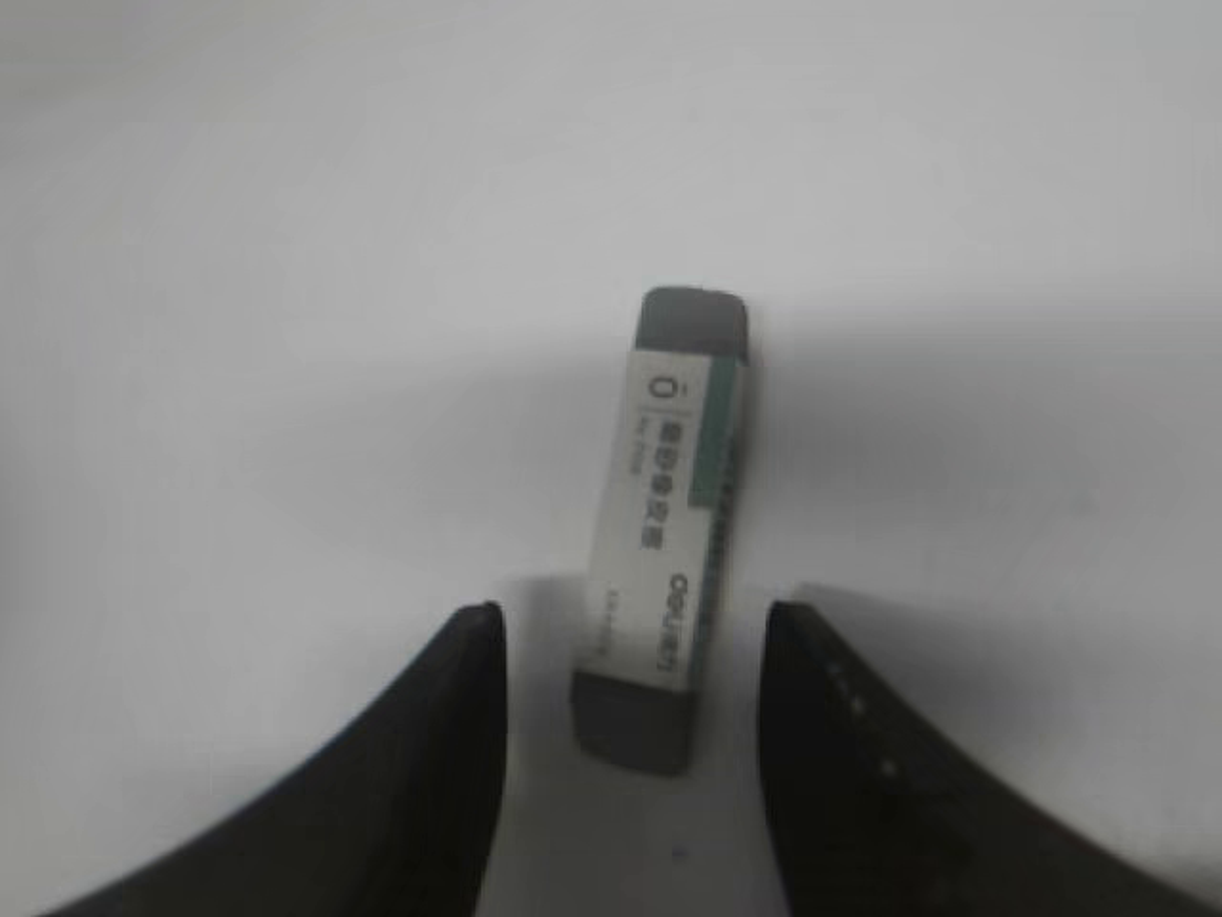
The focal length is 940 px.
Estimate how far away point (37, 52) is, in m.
0.190
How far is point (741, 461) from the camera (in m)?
0.131
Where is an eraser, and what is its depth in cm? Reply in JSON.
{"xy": [659, 535], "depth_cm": 12.3}
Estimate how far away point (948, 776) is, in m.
0.080
